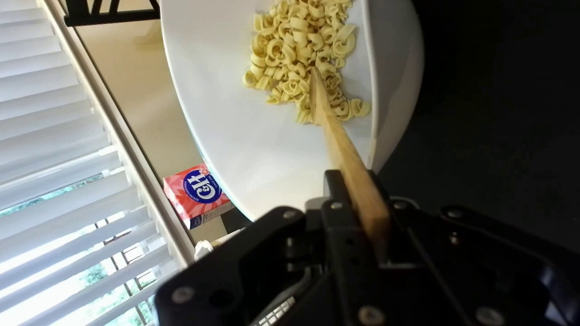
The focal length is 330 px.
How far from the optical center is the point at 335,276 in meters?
0.084

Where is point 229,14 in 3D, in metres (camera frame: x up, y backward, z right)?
(0.167, -0.373, -0.071)

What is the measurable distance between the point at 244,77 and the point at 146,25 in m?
1.167

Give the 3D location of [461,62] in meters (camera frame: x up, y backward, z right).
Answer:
(0.088, -0.288, 0.147)

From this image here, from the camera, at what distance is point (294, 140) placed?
0.420 metres

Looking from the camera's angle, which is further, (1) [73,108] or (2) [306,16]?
(1) [73,108]

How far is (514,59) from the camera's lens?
0.848 ft

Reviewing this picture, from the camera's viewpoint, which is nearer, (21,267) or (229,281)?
(229,281)

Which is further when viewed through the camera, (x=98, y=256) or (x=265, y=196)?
(x=98, y=256)

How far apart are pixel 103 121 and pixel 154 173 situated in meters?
0.256

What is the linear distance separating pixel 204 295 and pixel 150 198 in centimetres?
100.2

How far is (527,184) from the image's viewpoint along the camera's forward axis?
284 millimetres

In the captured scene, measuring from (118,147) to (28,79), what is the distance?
14.90 inches

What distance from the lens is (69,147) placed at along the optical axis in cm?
104.3

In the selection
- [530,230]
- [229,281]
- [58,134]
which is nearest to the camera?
[229,281]

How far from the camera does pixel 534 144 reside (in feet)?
0.884

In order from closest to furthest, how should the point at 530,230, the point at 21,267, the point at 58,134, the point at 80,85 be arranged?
1. the point at 530,230
2. the point at 21,267
3. the point at 58,134
4. the point at 80,85

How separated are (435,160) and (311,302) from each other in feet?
0.975

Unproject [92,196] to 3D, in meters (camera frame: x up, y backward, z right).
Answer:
(-0.099, -1.000, -0.601)

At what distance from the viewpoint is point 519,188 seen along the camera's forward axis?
290 millimetres

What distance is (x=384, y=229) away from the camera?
123 millimetres

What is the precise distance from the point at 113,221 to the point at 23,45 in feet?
2.325

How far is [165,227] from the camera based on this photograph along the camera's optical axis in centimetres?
97.9
